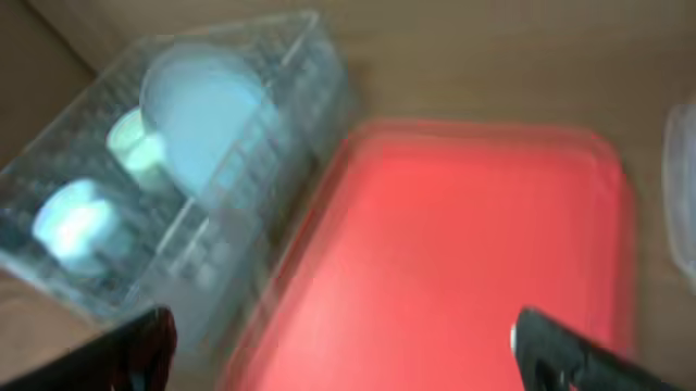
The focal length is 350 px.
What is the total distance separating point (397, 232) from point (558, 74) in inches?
11.94

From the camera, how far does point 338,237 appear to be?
16.45 inches

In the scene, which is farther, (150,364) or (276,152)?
(276,152)

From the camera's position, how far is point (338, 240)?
0.416 meters

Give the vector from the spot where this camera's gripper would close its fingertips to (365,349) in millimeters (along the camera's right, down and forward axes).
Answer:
(20, 110, 233)

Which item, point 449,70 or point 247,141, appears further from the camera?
point 449,70

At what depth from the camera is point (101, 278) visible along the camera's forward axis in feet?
1.594

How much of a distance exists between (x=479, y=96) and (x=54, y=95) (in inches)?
35.18

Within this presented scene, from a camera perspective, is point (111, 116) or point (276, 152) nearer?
point (276, 152)

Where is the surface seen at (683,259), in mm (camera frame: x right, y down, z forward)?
(274, 53, 284)

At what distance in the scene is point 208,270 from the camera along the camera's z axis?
383mm

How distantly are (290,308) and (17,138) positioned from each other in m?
0.754

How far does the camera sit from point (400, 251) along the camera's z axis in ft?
1.241

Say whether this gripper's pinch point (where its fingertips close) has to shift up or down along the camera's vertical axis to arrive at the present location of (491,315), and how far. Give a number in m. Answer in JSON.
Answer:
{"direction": "down", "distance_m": 0.072}

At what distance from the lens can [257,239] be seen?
0.444 metres

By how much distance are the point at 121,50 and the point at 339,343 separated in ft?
2.990

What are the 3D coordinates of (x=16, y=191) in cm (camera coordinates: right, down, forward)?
(-51.3, -0.4, 54.7)

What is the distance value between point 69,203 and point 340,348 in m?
0.428

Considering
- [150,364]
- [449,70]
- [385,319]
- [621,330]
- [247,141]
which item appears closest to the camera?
[150,364]

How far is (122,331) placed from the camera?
0.075 metres

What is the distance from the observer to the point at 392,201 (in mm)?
424

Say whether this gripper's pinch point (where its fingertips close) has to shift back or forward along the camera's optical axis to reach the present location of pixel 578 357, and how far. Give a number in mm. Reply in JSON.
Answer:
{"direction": "back", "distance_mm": 25}

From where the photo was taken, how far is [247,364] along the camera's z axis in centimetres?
35.9

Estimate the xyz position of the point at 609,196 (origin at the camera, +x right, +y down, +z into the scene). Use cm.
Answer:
(25.4, 0.2, 33.6)

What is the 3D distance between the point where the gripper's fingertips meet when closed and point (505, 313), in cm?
26.2

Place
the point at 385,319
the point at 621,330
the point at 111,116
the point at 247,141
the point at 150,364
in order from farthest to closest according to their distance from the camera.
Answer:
the point at 111,116, the point at 247,141, the point at 385,319, the point at 621,330, the point at 150,364

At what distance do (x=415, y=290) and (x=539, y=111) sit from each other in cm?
27.3
